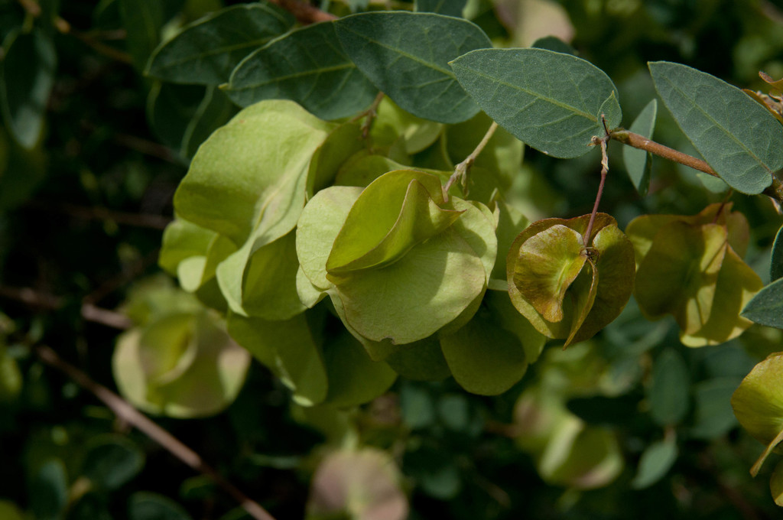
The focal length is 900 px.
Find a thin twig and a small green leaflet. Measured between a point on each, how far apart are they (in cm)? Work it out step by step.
Thin twig: pixel (602, 177), depth: about 17.4 cm
Small green leaflet: pixel (540, 96), depth: about 18.5 cm
Difference across the image: about 2.0 cm
Depth difference = 18.5 - 17.4 = 1.1 cm
Distance = sqrt(difference across the image^2 + depth difference^2) = sqrt(2.0^2 + 1.1^2) = 2.3 cm
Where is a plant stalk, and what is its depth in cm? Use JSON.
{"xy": [468, 162], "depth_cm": 18.3}
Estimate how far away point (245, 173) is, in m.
0.198
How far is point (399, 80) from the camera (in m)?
0.198
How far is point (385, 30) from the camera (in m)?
0.194
